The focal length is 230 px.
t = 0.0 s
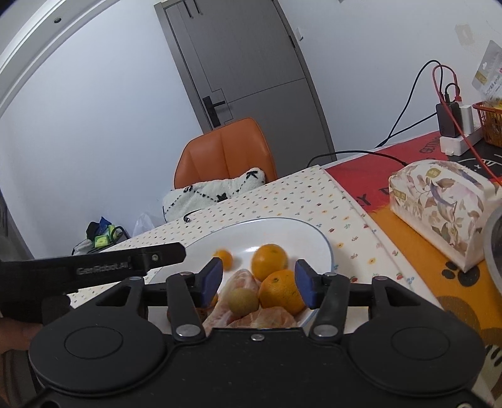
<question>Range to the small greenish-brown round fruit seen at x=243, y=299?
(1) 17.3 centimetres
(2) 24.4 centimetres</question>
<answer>(1) 17.3 centimetres</answer>
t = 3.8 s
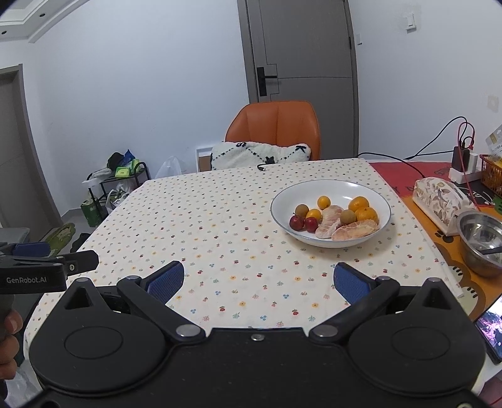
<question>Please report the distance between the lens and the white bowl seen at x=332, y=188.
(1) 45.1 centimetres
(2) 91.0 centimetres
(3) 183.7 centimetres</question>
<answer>(1) 45.1 centimetres</answer>
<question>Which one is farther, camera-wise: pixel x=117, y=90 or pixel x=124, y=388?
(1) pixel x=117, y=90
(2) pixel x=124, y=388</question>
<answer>(1) pixel x=117, y=90</answer>
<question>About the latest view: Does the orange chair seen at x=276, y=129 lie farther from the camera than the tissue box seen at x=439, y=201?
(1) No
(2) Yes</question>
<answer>(2) Yes</answer>
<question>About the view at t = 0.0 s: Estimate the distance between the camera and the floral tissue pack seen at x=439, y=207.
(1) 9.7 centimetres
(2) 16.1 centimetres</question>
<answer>(2) 16.1 centimetres</answer>
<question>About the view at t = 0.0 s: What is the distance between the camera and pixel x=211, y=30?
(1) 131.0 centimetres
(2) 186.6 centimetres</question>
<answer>(1) 131.0 centimetres</answer>
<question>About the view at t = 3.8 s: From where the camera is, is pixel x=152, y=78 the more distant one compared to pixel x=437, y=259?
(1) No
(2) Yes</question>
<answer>(2) Yes</answer>
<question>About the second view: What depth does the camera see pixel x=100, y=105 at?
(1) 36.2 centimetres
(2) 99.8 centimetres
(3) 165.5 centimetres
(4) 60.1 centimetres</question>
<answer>(3) 165.5 centimetres</answer>
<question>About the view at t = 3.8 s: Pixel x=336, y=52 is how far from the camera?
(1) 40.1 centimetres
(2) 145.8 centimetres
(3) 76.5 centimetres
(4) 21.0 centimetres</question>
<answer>(2) 145.8 centimetres</answer>
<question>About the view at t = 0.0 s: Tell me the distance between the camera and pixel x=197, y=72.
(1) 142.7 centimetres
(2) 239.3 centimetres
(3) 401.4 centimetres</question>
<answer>(1) 142.7 centimetres</answer>
